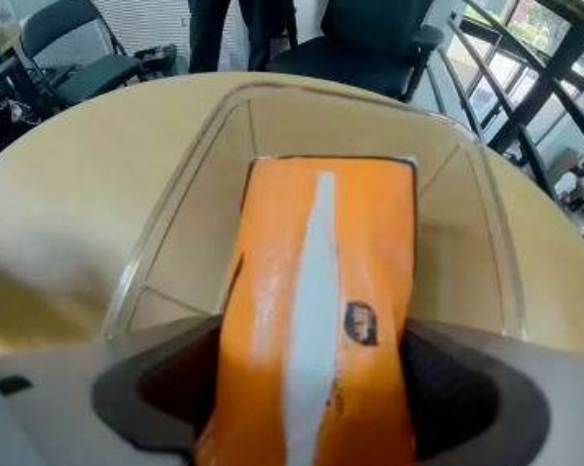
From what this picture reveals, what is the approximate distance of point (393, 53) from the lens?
2.438 ft

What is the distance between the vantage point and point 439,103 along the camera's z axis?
0.992m

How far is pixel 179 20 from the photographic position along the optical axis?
93.8 centimetres

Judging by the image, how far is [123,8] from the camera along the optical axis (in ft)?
2.840

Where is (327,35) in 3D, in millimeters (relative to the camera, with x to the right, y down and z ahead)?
(141, -817, 820)

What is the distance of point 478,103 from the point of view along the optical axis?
9.975 feet

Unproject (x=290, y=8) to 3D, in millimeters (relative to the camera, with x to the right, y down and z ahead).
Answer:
(-18, -780, 657)

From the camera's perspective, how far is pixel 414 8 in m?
0.570

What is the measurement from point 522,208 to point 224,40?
1.387 meters

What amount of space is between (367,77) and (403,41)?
0.250 m

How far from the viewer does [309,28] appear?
4.152 feet

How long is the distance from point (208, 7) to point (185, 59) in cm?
66.2

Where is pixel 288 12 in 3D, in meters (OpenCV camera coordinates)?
(-0.024, -0.778, 0.670)

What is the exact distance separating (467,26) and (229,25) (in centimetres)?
338.1

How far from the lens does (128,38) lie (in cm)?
104.0

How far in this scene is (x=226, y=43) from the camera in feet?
3.355
